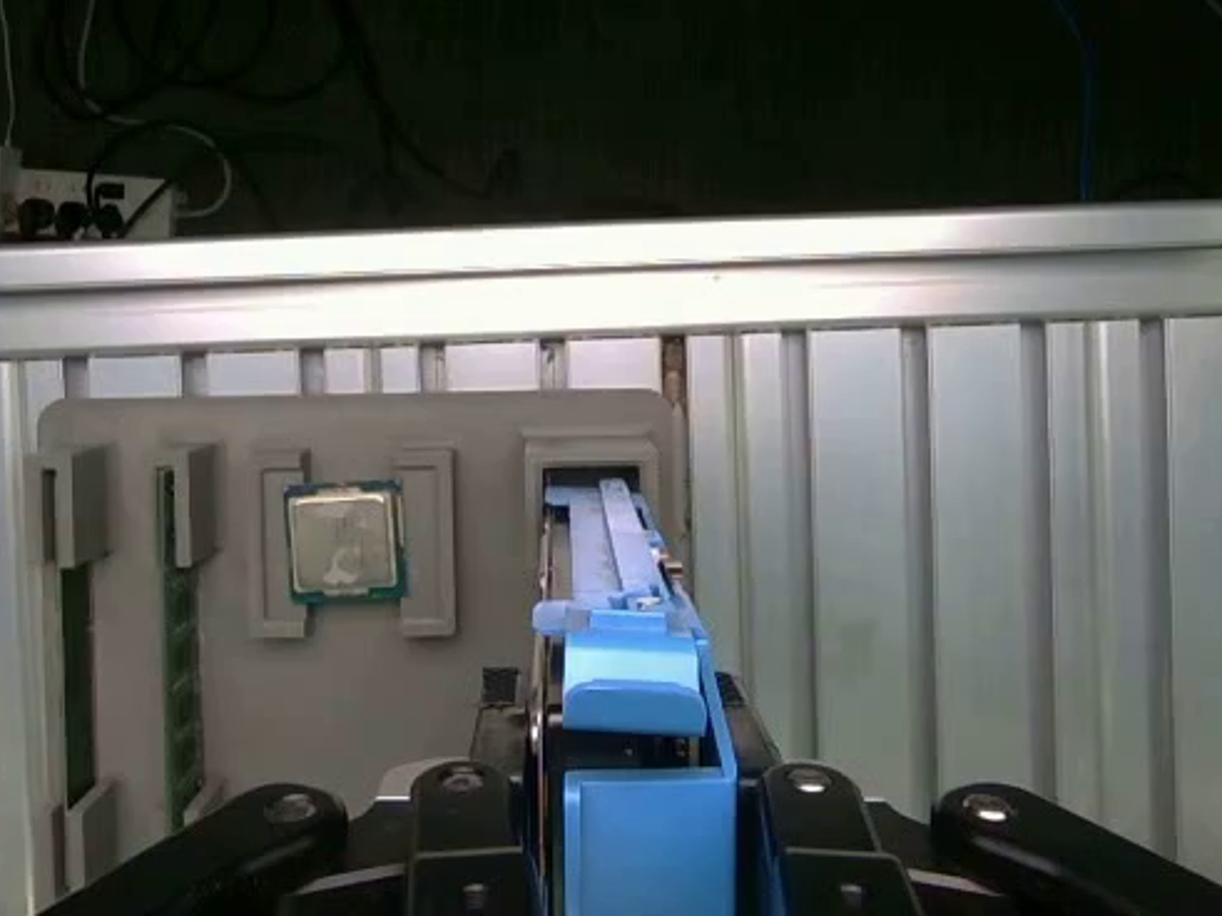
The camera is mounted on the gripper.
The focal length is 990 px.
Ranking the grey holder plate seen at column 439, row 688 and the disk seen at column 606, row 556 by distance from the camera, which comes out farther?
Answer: It's the grey holder plate.
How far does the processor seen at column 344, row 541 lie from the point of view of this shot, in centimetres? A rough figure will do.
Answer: The depth is 30cm.
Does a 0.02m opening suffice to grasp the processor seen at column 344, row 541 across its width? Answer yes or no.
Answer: no
